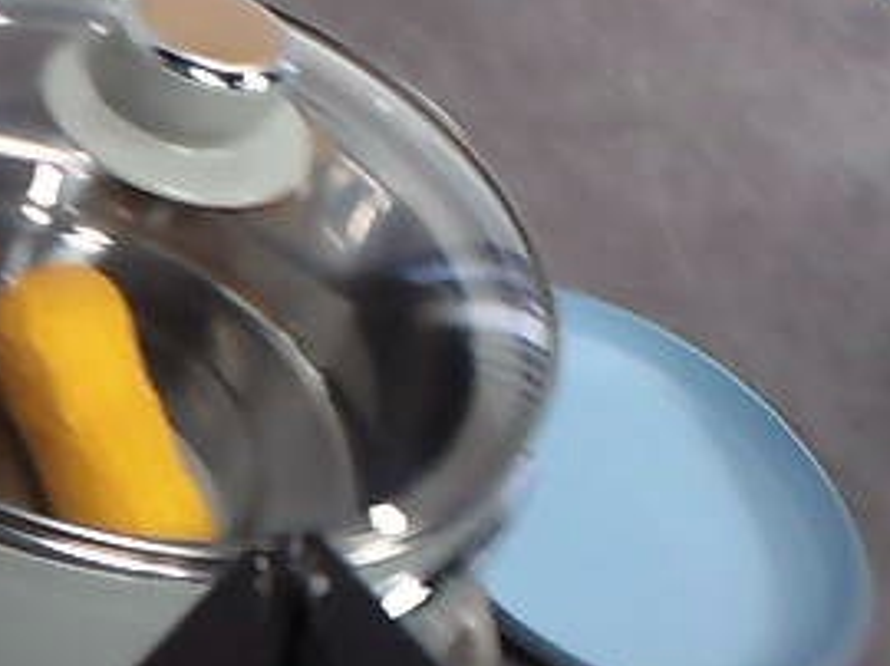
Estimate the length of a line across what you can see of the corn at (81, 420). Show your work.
Actual size ≈ 3.8 cm
Edge pixels: (28, 442), (156, 390)
Size in pixels = √((156 − 28)² + (442 − 390)²) = 138 px
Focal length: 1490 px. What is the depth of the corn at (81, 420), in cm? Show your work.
Distance = focal length × actual size / size in pixels = 1490 × 3.8 / 138 = 41.0 cm
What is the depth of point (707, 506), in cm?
58.0
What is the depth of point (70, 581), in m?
0.30
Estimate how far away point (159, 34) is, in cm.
34.9
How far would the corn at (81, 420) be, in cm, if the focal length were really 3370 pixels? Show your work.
Distance = focal length × actual size / size in pixels = 3370 × 3.8 / 138 = 92.8 cm
